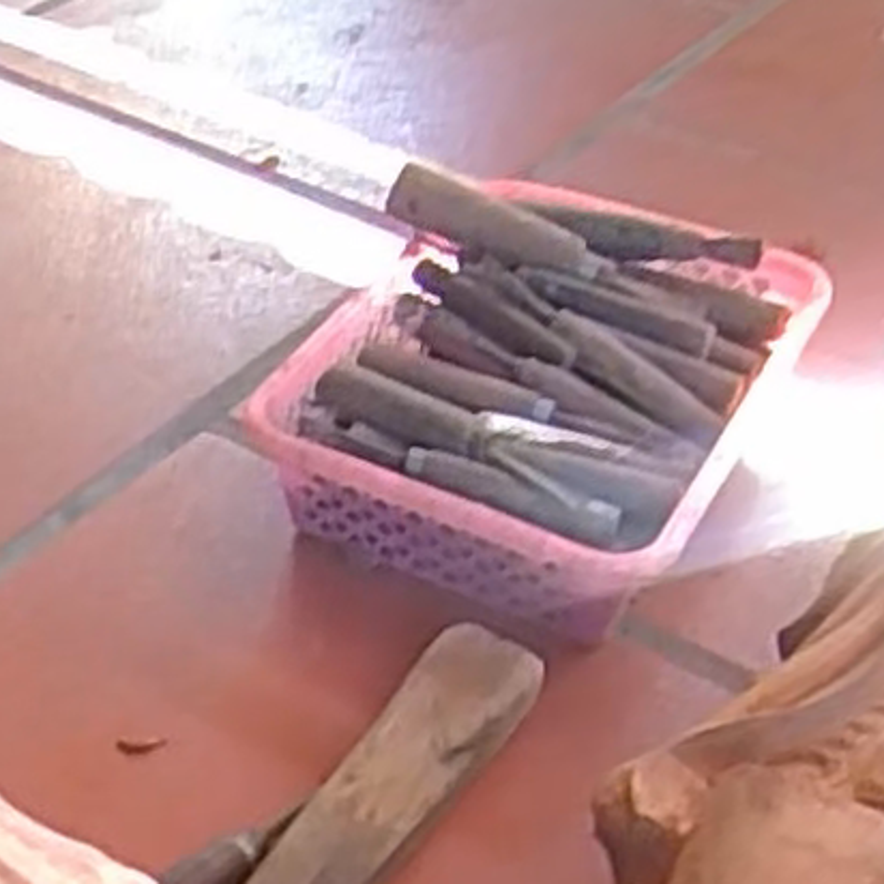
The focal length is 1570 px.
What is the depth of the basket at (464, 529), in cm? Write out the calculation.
Edge pixels: (626, 204), (407, 575)
True size ≈ 24.5 cm
Size in the image = sqrt((626 - 407)^2 + (575 - 204)^2) = 431 px
Distance from the camera = focal length * true size / size in the image = 1570 * 24.5 / 431 = 89.2 cm
